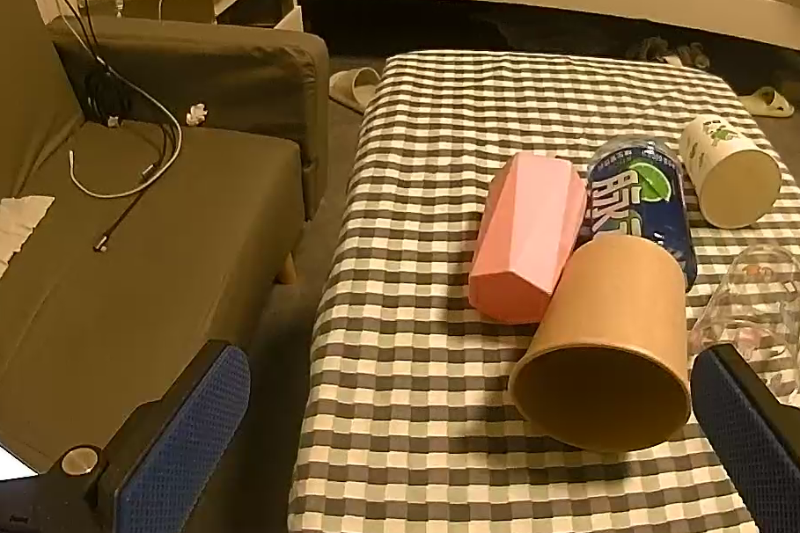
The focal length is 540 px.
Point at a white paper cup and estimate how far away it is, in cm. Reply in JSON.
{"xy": [735, 176], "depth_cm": 36.7}
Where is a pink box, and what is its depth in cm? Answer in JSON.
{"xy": [534, 208], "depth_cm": 31.9}
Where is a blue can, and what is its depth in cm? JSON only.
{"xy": [632, 176], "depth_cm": 33.0}
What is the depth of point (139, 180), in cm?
70.1
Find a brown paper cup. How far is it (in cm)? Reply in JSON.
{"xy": [603, 370], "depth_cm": 28.3}
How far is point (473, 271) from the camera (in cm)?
30.1
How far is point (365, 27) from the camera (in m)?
1.78
